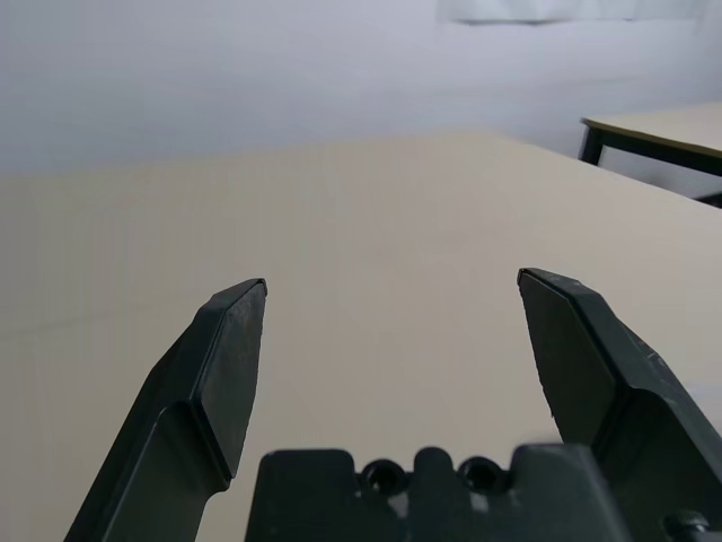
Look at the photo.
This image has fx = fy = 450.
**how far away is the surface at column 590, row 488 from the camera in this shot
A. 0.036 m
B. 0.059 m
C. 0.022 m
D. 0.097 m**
B.

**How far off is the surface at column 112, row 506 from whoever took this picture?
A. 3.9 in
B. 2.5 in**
B.

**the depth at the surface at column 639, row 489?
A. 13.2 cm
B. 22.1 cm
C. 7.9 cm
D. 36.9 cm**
C.

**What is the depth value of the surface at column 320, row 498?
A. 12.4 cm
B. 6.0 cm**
B.

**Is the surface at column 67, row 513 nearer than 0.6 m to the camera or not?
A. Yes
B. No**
A.

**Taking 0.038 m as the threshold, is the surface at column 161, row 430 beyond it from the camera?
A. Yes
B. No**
A.

